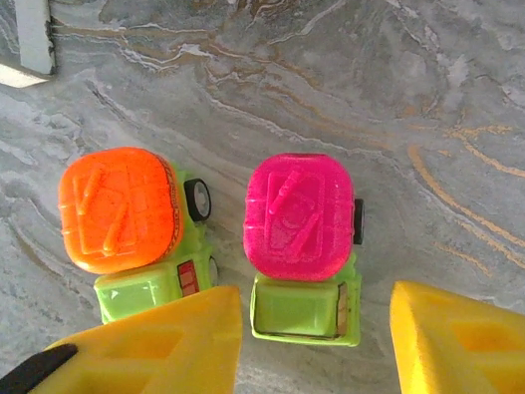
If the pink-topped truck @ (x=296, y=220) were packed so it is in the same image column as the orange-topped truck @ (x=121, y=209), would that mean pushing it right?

no

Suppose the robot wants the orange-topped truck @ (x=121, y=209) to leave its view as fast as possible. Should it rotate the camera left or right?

right

